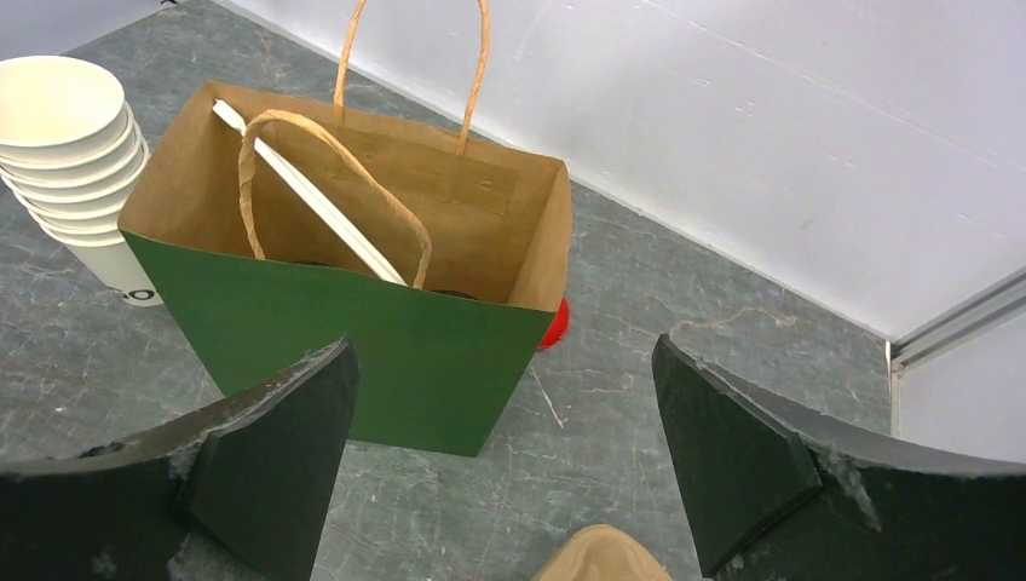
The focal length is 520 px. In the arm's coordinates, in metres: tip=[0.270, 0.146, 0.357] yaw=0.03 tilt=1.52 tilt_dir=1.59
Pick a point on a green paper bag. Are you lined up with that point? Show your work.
Green paper bag: pixel (443, 345)
Spot straight below the gripper: (423, 559)
Offset right in the image ≈ -0.011 m (measured parallel to the ground, though from here the point appears right of the landing spot)
Offset up in the image ≈ 0.077 m
Image right, in the arm's axes = (cos(yaw), sin(yaw)) = (cos(0.03), sin(0.03)) = (1.000, 0.030)
Image up, in the arm's axes = (-sin(yaw), cos(yaw)) = (-0.030, 1.000)
Move = offset right × image right + offset up × image up = -0.011 × (1.000, 0.030) + 0.077 × (-0.030, 1.000) = (-0.013, 0.077) m
Goal = tip + move = (0.270, 0.146) + (-0.013, 0.077) = (0.257, 0.223) m
Distance to move = √((-0.013)² + 0.077²) = 0.078 m
Lined up (within 0.02 m)? 0.078 ≥ 0.02, so no
